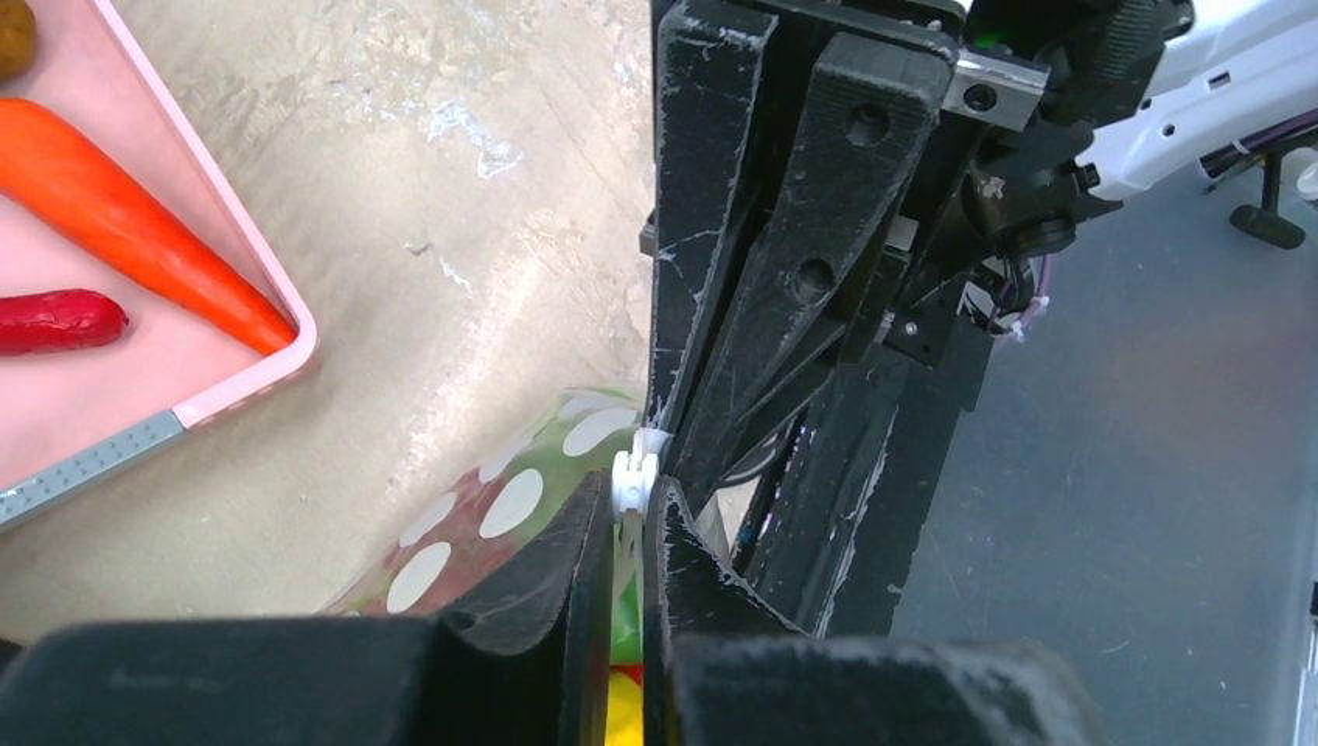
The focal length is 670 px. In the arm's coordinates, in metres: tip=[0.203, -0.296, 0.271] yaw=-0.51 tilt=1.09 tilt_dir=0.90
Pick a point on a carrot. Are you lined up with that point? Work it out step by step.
Carrot: at (61, 177)
Where the gripper would land, going straight down: (524, 512)
Offset right in the picture ~ -0.226 m
Offset up in the picture ~ 0.151 m
Picture right, in the arm's axes = (cos(yaw), sin(yaw)) = (cos(-0.51), sin(-0.51)) = (0.873, -0.488)
Picture up, in the arm's axes = (-sin(yaw), cos(yaw)) = (0.488, 0.873)
Move = offset right * picture right + offset up * picture up = -0.226 * (0.873, -0.488) + 0.151 * (0.488, 0.873) = (-0.124, 0.242) m
Goal = tip + move = (0.203, -0.296) + (-0.124, 0.242) = (0.079, -0.054) m
Distance to move = sqrt((-0.124)**2 + 0.242**2) = 0.272 m
Lined up (within 0.02 m)? 0.272 >= 0.02, so no
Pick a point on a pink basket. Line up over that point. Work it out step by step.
Pink basket: at (98, 404)
Where the gripper would land, going straight down: (524, 512)
Offset right in the picture ~ -0.215 m
Offset up in the picture ~ 0.050 m
Picture right, in the arm's axes = (cos(yaw), sin(yaw)) = (cos(-0.51), sin(-0.51)) = (0.873, -0.488)
Picture up, in the arm's axes = (-sin(yaw), cos(yaw)) = (0.488, 0.873)
Move = offset right * picture right + offset up * picture up = -0.215 * (0.873, -0.488) + 0.050 * (0.488, 0.873) = (-0.163, 0.149) m
Goal = tip + move = (0.203, -0.296) + (-0.163, 0.149) = (0.040, -0.147) m
Distance to move = sqrt((-0.163)**2 + 0.149**2) = 0.221 m
Lined up already (within 0.02 m)? 0.221 >= 0.02, so no
